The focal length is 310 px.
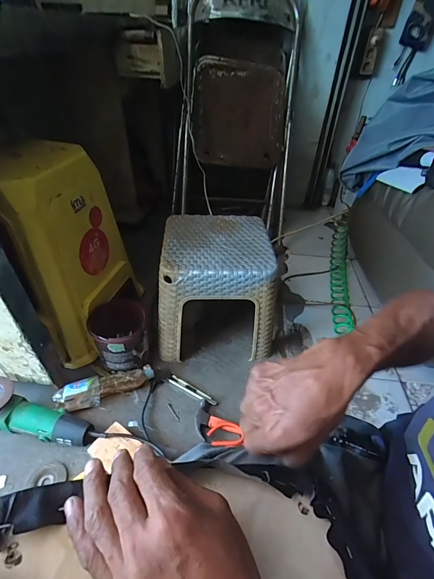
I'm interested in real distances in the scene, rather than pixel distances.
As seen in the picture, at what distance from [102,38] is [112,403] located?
95.5 cm

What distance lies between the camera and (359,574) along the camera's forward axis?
0.295 metres

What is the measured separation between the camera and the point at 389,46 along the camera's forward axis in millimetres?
1383

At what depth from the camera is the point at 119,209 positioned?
1.204 meters

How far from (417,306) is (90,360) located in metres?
0.750

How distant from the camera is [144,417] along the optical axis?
2.387ft

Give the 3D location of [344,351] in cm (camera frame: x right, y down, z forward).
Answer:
(12.5, 6.1, 30.6)

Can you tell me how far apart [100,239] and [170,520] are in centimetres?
70.3

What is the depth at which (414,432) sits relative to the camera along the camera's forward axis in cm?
28.9

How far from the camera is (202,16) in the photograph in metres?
0.983

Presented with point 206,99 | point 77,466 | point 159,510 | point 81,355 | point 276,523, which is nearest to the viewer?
point 159,510

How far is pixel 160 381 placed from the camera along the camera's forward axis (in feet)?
2.604

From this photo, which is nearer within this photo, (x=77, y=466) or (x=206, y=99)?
(x=77, y=466)

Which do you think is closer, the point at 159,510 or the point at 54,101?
the point at 159,510

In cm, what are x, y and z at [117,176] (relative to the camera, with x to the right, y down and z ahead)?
(-36.2, -41.0, 113.6)

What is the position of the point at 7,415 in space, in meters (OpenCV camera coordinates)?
(-0.442, 0.265, 0.658)

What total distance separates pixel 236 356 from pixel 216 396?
136 millimetres

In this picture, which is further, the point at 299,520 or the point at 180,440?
the point at 180,440

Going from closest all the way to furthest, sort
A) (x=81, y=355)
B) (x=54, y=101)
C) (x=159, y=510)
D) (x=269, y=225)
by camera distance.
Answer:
(x=159, y=510), (x=81, y=355), (x=54, y=101), (x=269, y=225)

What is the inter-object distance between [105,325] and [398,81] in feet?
5.789

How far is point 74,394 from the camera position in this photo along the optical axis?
703 millimetres

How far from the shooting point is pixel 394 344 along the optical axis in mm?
321

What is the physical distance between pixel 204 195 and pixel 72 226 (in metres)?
0.603
